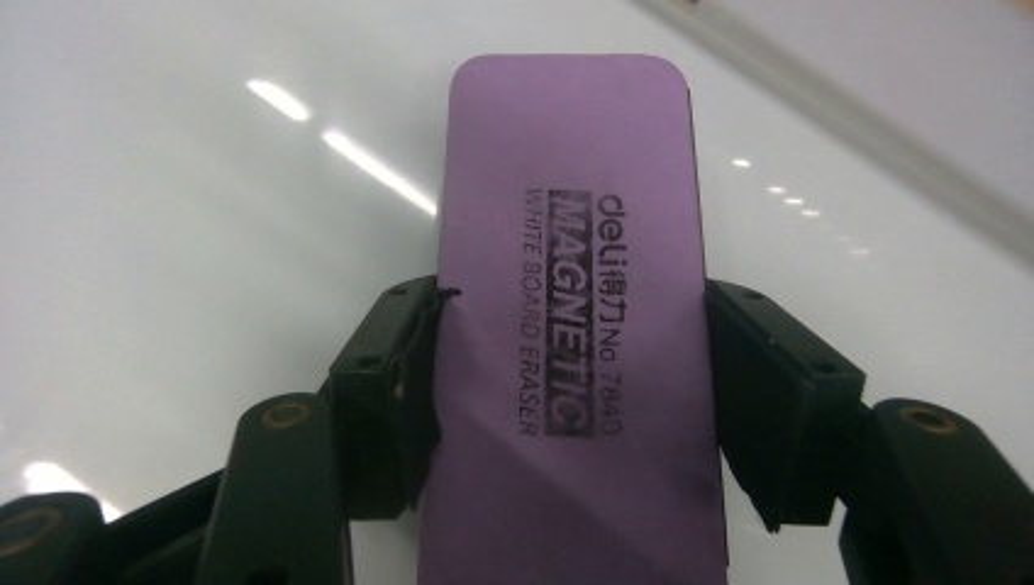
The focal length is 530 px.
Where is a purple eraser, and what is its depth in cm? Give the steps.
Position in the image: (571, 493)
Opposite edges: (442, 320), (703, 320)
Span in the image = 703 − 442 = 261 px
True span ≈ 4.2 cm
Depth = focal length × true span / span in the image = 530 × 4.2 / 261 = 8.5 cm
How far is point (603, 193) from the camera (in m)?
0.090
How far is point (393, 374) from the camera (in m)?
0.069
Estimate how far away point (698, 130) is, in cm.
15.5
